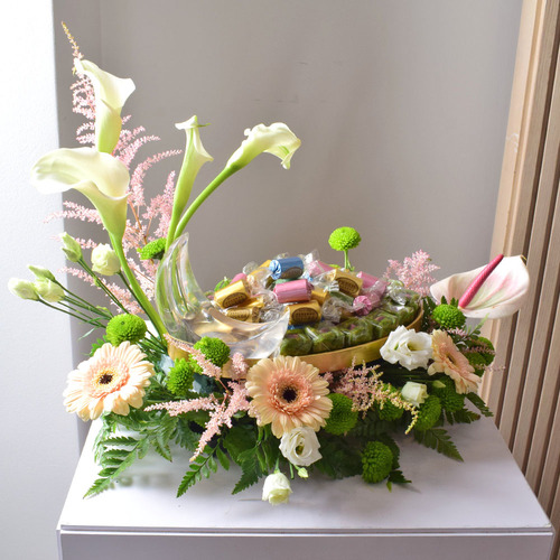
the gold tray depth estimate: 106 cm
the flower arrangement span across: 54 cm
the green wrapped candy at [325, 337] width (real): 3 cm
